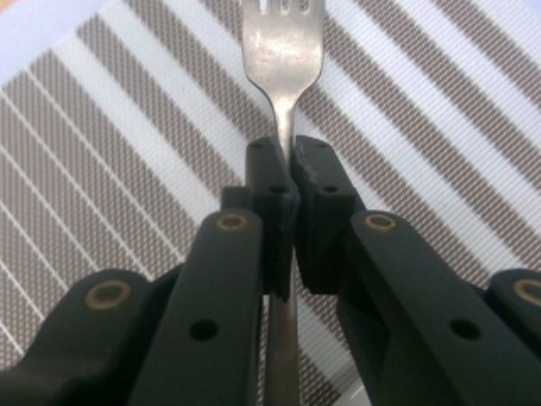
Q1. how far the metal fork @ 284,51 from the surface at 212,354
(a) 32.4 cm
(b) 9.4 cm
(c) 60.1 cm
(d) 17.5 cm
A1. b

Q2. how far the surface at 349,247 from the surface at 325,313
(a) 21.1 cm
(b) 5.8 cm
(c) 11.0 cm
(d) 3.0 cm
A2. b

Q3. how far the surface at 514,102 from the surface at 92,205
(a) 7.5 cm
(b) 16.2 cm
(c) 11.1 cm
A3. b

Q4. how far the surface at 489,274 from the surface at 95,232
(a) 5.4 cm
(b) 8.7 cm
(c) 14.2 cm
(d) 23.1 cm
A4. c

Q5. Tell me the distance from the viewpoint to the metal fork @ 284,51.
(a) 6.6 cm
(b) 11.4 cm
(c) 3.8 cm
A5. b

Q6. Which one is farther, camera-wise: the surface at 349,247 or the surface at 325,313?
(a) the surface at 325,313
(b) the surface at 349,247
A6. a

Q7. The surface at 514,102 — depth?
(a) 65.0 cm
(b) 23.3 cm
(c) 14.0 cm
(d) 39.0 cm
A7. c

